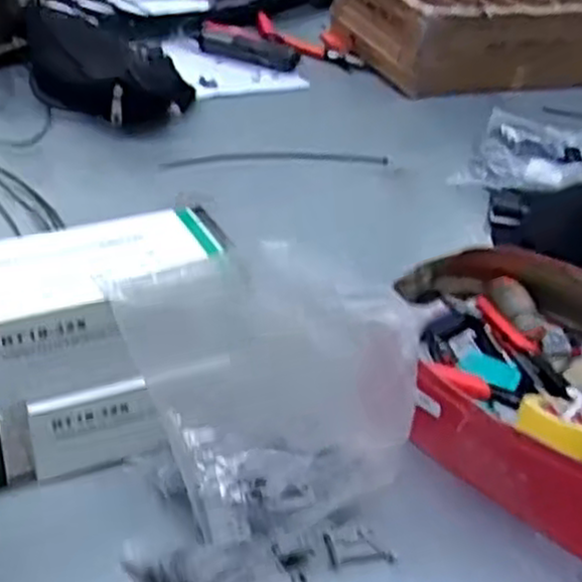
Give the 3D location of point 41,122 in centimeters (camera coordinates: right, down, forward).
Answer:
(-30.3, -20.4, 95.2)

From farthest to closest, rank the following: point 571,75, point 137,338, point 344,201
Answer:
point 571,75, point 344,201, point 137,338

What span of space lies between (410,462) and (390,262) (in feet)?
1.30

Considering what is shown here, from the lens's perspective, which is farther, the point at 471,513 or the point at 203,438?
the point at 471,513

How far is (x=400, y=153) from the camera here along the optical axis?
100.8 cm

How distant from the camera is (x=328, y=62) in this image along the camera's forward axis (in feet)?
4.09

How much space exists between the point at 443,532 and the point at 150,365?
0.23m

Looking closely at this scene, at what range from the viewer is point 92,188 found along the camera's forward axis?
839 mm

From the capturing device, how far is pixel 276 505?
1.585 feet

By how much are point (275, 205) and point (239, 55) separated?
35.3 cm

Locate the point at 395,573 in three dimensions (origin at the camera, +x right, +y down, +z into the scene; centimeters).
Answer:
(6.9, 18.6, 50.5)

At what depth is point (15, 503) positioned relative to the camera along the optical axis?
53.0cm

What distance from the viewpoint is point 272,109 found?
1.10 meters

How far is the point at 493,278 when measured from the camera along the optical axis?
0.74m

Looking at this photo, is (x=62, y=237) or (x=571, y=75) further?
(x=571, y=75)

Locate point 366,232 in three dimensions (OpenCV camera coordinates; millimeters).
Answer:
(87, -68, 940)

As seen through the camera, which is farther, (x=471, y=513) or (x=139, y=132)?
(x=139, y=132)

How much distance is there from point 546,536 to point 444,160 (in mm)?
552

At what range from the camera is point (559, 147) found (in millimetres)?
1002

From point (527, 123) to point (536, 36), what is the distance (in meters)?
0.18

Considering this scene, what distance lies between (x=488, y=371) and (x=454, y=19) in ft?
2.12

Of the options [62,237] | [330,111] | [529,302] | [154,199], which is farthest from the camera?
[330,111]

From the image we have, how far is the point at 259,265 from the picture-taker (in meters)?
0.94
